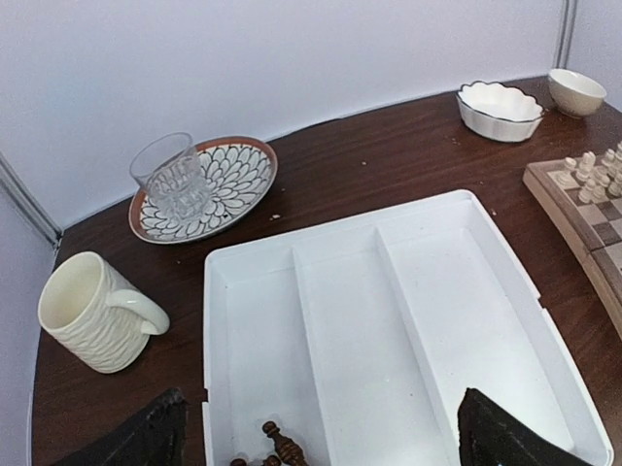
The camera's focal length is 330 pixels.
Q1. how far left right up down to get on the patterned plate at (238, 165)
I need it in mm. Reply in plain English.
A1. The offset is 120 millimetres to the left and 4 millimetres up.

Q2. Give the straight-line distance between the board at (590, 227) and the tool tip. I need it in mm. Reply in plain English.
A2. 340 millimetres from the fingertips.

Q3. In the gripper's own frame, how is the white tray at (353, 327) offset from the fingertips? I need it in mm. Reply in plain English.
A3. The fingertips will meet the white tray at (353, 327) after a gripper-frame move of 25 millimetres to the right, 91 millimetres down and 154 millimetres forward.

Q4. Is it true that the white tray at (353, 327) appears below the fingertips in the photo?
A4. No.

